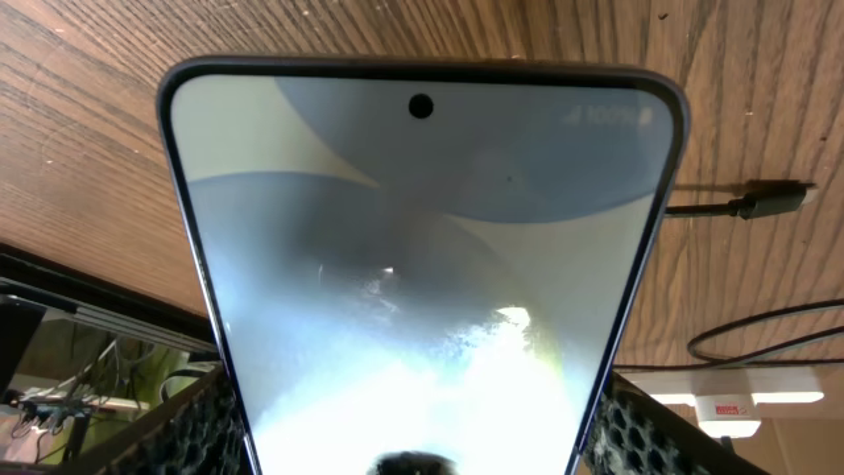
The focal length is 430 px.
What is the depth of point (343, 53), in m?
0.126
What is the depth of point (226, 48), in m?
0.126
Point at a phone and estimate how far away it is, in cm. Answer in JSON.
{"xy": [423, 199], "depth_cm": 6.5}
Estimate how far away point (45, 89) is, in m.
0.145
